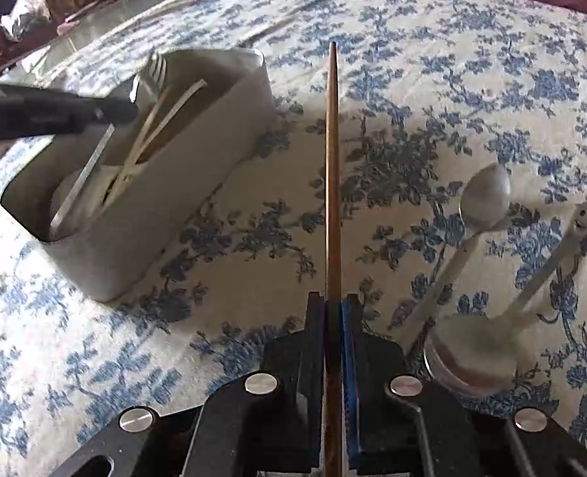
Which of these two is further from the camera: the smiley handle located at (560, 257), the metal spoon located at (476, 205)? The metal spoon.
Which of these two is further from the camera: the brown wooden chopstick located at (332, 159), the tin located at (180, 186)? The tin.
Which of these two is further from the camera: the point at (338, 39), the point at (143, 343)? The point at (338, 39).
Which of these two is further from the camera: the point at (530, 173), the point at (118, 397)? The point at (530, 173).
Which of these two is further from the camera: the point at (397, 354), the point at (46, 76)? The point at (46, 76).
